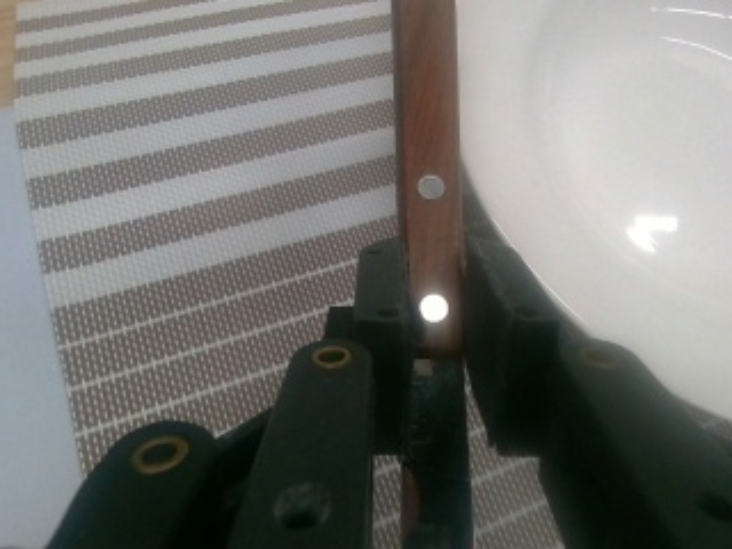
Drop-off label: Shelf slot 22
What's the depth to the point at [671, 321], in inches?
5.7 inches
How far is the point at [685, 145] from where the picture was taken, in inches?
7.4 inches
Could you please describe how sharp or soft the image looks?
Slightly soft and hazy
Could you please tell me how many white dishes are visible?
There is one white dish visible.
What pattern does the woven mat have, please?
Brown and white stripes
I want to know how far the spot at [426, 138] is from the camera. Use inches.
4.1 inches
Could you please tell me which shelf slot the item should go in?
The item should go in shelf slot 22.
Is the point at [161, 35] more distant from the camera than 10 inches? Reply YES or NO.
NO
